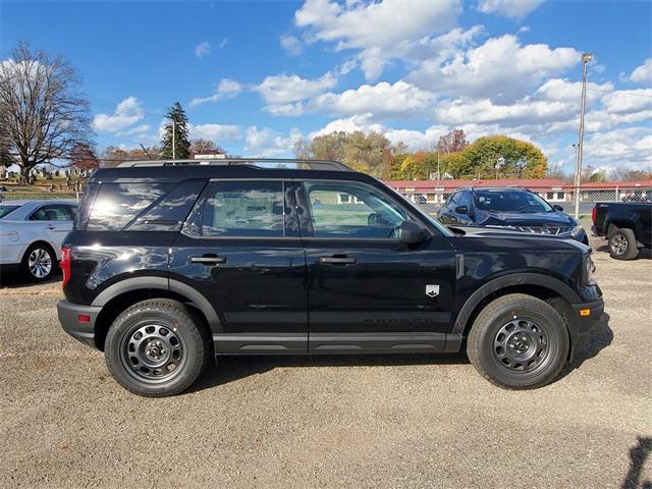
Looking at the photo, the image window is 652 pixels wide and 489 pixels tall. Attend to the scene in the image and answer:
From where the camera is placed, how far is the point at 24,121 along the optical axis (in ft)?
188

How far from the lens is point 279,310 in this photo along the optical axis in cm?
374

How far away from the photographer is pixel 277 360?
4531 millimetres

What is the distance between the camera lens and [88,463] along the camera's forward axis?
2.90m

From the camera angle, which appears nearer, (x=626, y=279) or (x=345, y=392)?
(x=345, y=392)

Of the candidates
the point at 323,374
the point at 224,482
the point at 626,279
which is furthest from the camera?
the point at 626,279

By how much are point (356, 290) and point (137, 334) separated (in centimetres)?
183

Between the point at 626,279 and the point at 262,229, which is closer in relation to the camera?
the point at 262,229

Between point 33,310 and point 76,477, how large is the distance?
14.3 feet

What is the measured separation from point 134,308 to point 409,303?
2.24 m

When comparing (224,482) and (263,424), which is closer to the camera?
(224,482)

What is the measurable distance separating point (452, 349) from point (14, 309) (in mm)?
5876

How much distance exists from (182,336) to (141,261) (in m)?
0.69

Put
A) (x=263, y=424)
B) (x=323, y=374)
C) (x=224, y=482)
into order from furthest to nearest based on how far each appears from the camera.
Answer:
(x=323, y=374) > (x=263, y=424) > (x=224, y=482)

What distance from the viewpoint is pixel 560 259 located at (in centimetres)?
389

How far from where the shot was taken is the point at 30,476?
2760 millimetres

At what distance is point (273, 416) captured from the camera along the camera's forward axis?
3.47 meters

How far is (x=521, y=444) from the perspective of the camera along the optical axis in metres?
3.08

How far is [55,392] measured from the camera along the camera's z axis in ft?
12.6

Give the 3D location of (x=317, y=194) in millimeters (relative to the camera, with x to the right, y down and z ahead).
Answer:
(-74, -430, 3934)

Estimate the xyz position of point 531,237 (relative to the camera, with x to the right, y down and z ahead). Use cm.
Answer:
(180, -6, 404)

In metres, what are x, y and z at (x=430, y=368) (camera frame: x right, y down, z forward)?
(0.98, 1.16, 4.31)

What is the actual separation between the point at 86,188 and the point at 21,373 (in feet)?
6.11
